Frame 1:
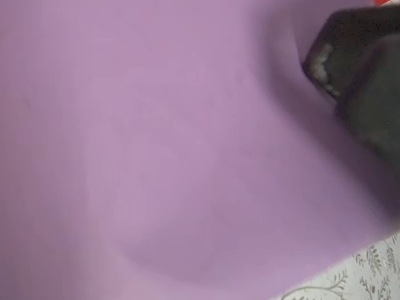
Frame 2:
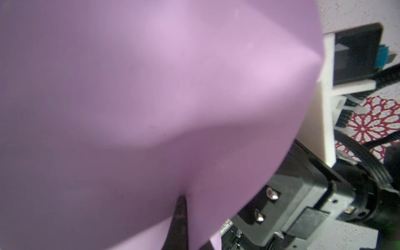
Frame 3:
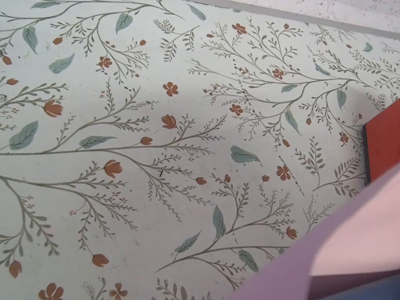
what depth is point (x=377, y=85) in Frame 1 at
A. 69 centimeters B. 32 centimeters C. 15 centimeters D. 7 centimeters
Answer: D
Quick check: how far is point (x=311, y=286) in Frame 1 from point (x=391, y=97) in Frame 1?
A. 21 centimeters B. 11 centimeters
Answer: A
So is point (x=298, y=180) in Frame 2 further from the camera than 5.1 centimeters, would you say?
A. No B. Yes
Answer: B
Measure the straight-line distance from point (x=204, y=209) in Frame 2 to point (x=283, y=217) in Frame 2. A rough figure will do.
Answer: 5 centimeters
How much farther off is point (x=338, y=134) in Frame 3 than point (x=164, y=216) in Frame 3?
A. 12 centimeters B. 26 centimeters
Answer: A
